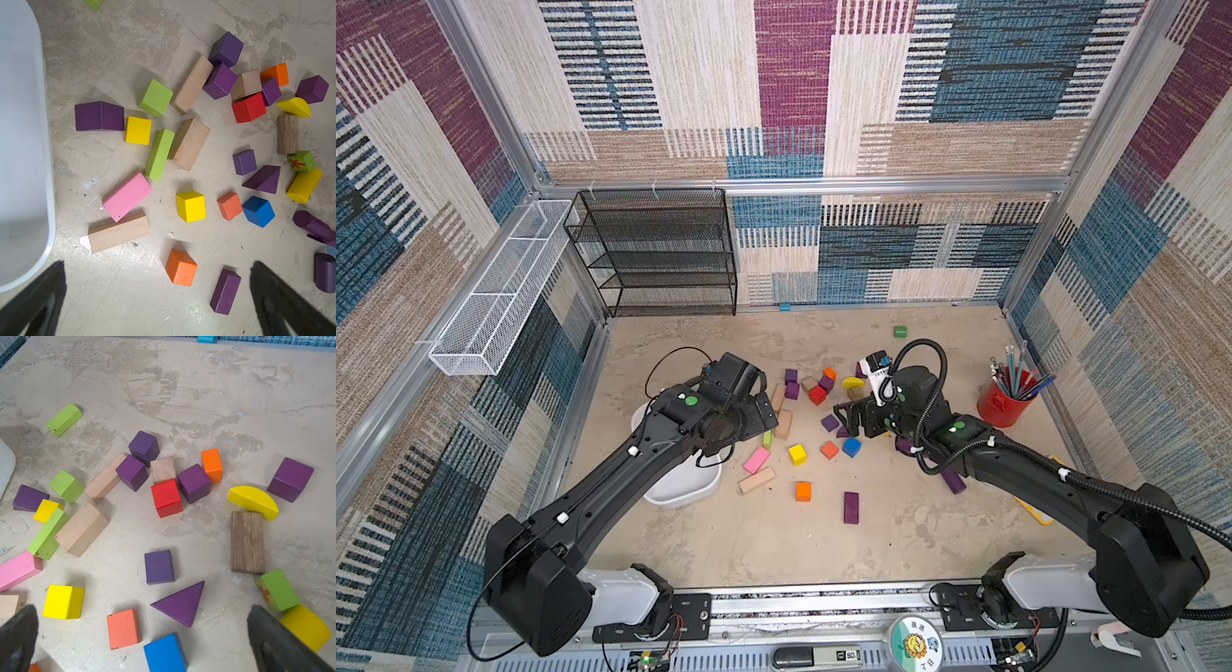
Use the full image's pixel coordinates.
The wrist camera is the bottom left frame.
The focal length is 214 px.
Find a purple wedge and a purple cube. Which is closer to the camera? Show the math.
Purple wedge: at (181, 603), depth ≈ 20.3 cm
Purple cube: at (158, 567), depth ≈ 23.5 cm
Compare the depths: 20.3 < 23.5
Closer: purple wedge
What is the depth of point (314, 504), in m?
0.238
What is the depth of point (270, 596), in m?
0.192
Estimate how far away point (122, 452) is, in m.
0.335
